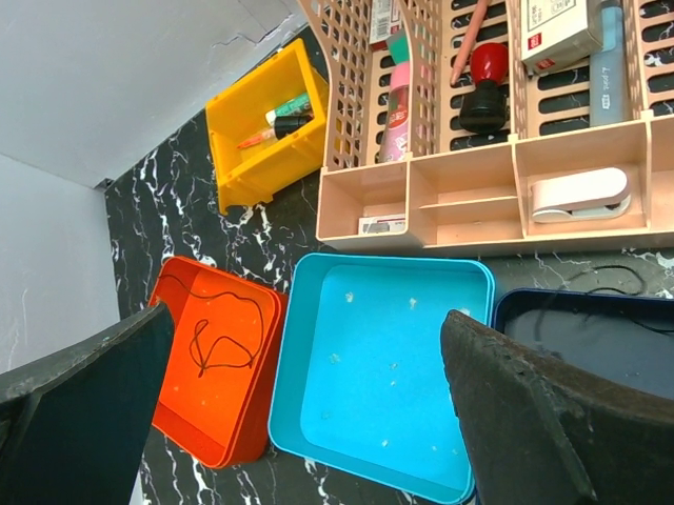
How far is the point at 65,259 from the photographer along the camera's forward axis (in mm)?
652

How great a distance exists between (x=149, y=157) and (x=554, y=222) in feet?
1.92

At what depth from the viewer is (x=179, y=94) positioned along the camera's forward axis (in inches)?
25.90

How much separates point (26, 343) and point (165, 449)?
0.22m

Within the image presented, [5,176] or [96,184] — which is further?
[96,184]

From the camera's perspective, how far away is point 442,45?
48.5cm

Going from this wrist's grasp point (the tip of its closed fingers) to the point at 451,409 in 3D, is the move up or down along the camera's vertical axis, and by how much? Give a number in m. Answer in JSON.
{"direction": "down", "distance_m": 0.116}

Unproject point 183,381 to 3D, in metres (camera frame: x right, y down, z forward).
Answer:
(-0.188, 0.158, 0.545)

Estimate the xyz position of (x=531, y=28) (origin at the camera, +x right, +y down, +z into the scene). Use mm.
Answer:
(169, -195, 406)

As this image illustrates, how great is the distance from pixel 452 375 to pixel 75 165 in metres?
0.74

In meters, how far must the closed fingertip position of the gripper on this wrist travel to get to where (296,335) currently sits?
0.30

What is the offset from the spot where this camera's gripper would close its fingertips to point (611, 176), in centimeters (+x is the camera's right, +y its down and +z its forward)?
(19.8, -7.1, 17.2)

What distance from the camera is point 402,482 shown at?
0.36m

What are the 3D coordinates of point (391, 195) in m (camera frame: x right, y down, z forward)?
(0.052, -0.056, 0.449)

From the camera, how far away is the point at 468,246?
1.274 ft

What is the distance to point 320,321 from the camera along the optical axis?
0.48m

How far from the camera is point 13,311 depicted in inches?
21.59

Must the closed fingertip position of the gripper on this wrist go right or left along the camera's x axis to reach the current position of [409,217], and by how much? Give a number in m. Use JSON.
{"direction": "right", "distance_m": 0.068}

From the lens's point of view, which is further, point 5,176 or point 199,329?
point 5,176

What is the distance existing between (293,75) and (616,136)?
334mm

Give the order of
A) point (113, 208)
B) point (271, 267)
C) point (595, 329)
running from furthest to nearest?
point (113, 208) → point (271, 267) → point (595, 329)

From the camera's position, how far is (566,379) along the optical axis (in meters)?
0.09

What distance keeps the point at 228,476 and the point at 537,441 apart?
47.6 centimetres

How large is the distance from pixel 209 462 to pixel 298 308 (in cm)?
17.6

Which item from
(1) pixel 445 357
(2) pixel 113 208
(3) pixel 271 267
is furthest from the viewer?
(2) pixel 113 208

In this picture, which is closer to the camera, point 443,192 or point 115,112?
point 443,192

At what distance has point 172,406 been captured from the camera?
1.784 ft
